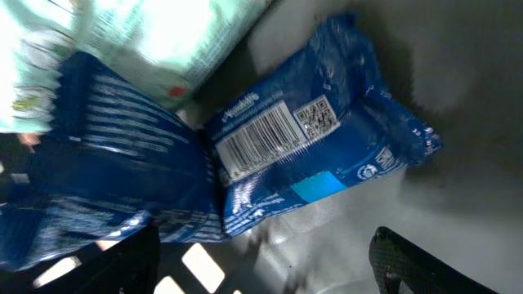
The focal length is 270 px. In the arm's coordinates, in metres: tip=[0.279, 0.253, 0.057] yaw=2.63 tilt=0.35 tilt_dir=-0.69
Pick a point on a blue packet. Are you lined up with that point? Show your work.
Blue packet: at (315, 134)
Where the gripper would land: (275, 213)
Offset right in the picture ~ 0.013 m
Offset up in the picture ~ 0.037 m
Picture right, in the arm's axes = (cos(yaw), sin(yaw)) = (cos(2.63), sin(2.63)) = (-0.872, 0.490)
Picture up, in the arm's axes = (-sin(yaw), cos(yaw)) = (-0.490, -0.872)
Move = offset right * picture right + offset up * picture up = 0.013 * (-0.872, 0.490) + 0.037 * (-0.490, -0.872) = (-0.029, -0.026) m
Goal = tip + move = (0.279, 0.253) + (-0.029, -0.026) = (0.250, 0.227) m
Distance to move = sqrt((-0.029)**2 + (-0.026)**2) = 0.039 m
Lined up (within 0.02 m)? 0.039 >= 0.02, so no
